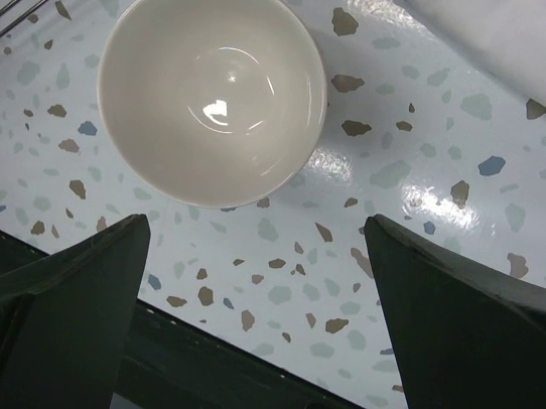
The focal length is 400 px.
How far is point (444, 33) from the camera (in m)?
0.232
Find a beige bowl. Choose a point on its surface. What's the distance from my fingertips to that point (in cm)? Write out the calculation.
Where the fingertips would meet: at (255, 221), depth ≈ 14.9 cm
Beige bowl: at (212, 88), depth ≈ 25.5 cm
Ahead = object depth - fingertip depth = 25.5 - 14.9 = 10.6 cm
Right of the fingertips ≈ -2.9 cm
Down from the fingertips ≈ -7.3 cm
Straight-line distance = √(ahead² + right² + down²) = √(10.6² + (-2.9)² + (-7.3)²) = 13.2 cm
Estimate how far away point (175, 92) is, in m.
0.244
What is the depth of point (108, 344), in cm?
10.9
